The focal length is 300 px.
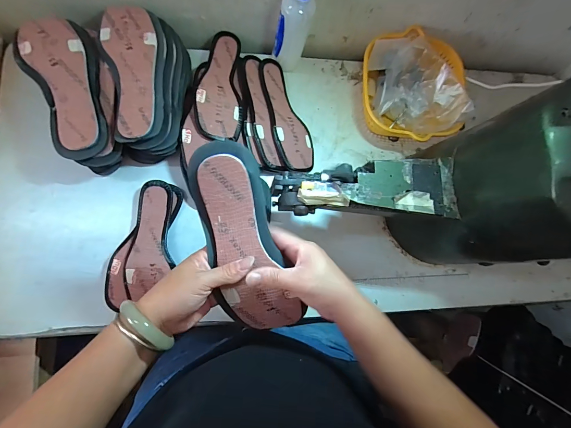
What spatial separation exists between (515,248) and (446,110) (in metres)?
0.303

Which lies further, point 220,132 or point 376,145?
point 376,145

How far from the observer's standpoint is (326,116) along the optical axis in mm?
600

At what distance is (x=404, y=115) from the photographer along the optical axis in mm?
594

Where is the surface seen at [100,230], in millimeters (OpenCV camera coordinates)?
(-314, 29, 504)

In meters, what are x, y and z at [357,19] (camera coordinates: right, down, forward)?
(0.131, -0.355, 0.540)

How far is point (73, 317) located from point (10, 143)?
31.8cm

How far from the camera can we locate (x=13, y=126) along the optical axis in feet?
1.683

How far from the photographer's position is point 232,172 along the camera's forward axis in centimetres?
30.7

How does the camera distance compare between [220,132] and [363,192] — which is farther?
[220,132]

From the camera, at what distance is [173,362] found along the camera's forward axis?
1.685 feet

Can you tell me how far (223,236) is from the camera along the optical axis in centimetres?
33.1

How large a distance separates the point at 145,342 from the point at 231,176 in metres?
0.188

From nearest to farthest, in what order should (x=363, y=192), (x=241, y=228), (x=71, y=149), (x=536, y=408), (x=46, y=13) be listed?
(x=241, y=228) → (x=363, y=192) → (x=71, y=149) → (x=46, y=13) → (x=536, y=408)

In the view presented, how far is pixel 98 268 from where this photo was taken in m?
0.494

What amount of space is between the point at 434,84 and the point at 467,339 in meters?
0.562

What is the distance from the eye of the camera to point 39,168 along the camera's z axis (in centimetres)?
50.6

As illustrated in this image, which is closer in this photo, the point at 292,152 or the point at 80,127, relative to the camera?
the point at 80,127

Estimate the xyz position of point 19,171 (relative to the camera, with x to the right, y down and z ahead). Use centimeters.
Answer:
(-44.9, -7.3, 50.0)

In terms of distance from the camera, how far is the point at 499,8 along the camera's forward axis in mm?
537

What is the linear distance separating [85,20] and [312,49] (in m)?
0.414

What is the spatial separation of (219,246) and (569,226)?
0.362m

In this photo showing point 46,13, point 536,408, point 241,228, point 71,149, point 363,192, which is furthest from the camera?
point 536,408
